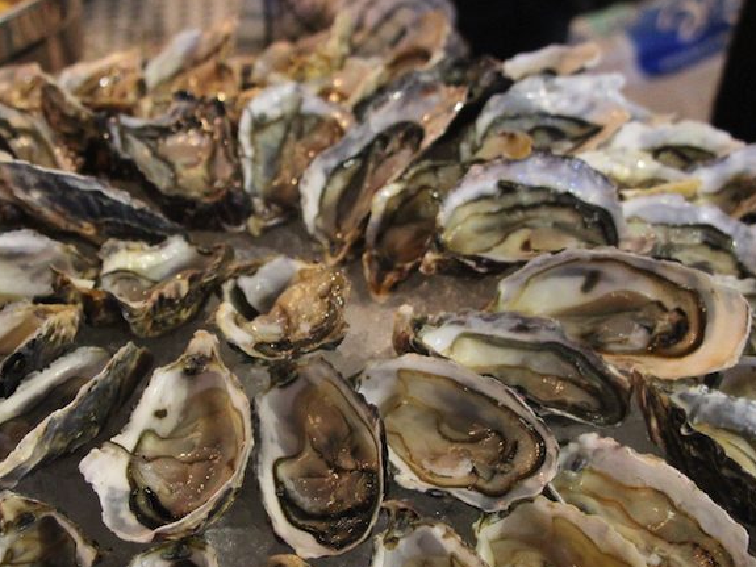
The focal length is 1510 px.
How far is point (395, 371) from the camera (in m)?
0.552
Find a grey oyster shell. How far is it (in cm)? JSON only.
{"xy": [521, 359], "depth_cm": 56.9}
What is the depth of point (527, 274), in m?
0.572
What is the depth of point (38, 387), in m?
0.552
